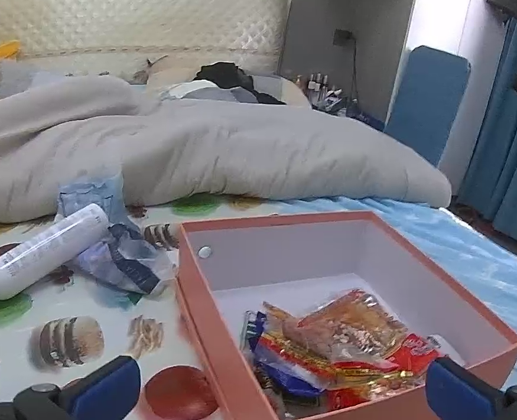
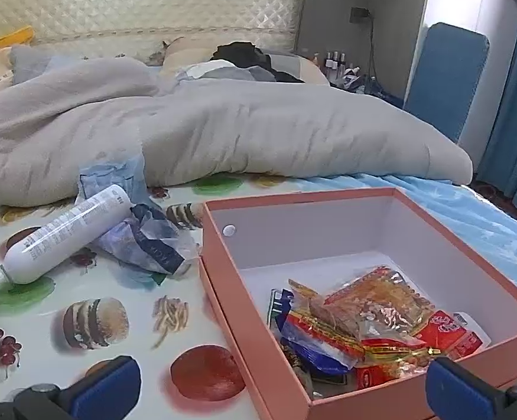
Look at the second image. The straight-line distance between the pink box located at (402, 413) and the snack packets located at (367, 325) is 14 centimeters.
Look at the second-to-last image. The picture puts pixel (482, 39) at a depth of 203 centimeters.
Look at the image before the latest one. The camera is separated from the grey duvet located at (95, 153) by 78 centimeters.
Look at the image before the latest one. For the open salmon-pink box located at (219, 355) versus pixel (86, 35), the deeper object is pixel (86, 35).
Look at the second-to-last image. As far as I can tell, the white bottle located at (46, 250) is 58 centimeters from the camera.
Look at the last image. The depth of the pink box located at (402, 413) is 35 centimeters.
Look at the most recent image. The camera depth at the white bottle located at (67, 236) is 58 centimeters.
